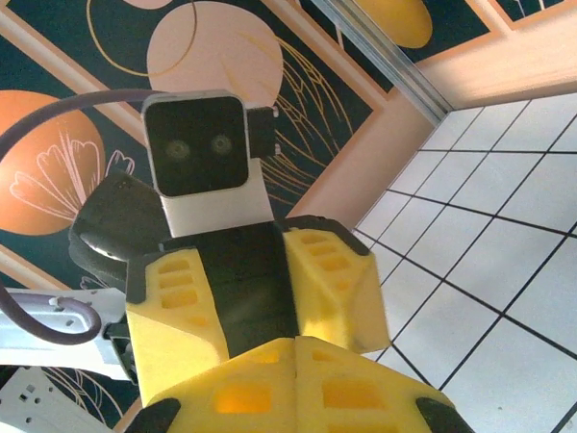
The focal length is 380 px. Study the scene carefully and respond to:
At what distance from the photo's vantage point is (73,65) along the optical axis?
0.668m

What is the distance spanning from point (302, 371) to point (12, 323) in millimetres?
317

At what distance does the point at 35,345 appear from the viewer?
295 millimetres

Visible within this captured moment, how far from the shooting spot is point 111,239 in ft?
0.740

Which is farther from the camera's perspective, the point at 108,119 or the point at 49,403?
the point at 108,119

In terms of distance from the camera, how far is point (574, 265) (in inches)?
13.40

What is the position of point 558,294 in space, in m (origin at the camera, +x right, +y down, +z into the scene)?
(0.240, 0.070, 0.335)

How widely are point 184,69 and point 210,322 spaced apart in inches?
27.31

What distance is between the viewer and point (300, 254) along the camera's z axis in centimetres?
14.2

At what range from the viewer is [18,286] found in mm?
715

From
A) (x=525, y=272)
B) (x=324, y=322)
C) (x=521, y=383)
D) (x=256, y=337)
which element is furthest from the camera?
(x=525, y=272)

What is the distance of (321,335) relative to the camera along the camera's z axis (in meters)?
0.131

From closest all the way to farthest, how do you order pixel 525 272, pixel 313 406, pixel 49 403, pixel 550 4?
pixel 313 406
pixel 525 272
pixel 49 403
pixel 550 4

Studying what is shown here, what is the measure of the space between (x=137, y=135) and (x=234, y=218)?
23.90 inches

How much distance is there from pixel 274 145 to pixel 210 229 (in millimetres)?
49

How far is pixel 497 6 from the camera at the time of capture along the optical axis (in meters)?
0.493

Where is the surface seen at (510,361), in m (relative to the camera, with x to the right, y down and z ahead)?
(0.195, 0.128, 0.331)

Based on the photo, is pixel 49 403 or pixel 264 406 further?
pixel 49 403

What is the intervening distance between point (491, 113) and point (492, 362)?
0.436 meters

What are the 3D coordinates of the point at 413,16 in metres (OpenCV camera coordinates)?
(0.208, -0.330, 0.625)

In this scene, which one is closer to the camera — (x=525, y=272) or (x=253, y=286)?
(x=253, y=286)

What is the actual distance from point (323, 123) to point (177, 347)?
0.709m

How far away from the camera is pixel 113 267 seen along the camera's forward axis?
237mm
